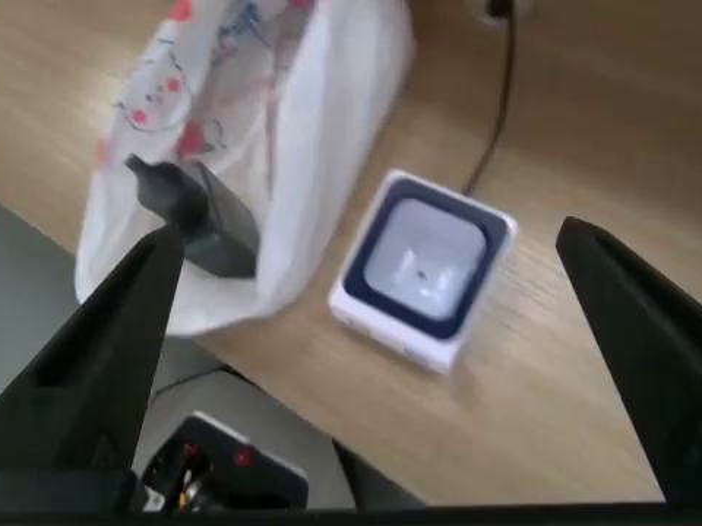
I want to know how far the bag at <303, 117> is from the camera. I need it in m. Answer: 0.323 metres
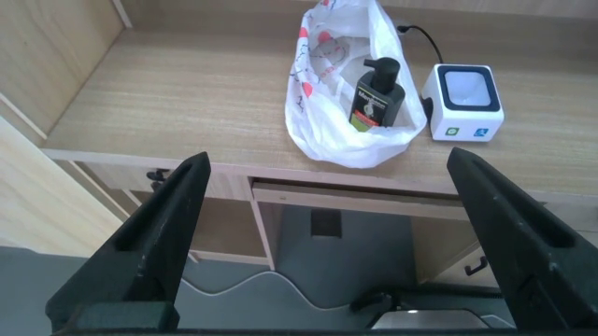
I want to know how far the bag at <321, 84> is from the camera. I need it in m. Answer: 0.455 metres
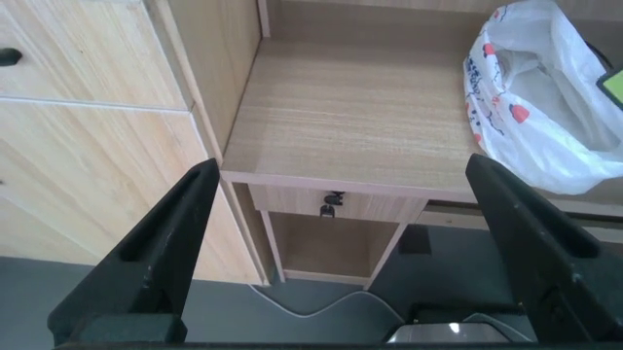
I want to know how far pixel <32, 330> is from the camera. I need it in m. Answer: 0.976 metres
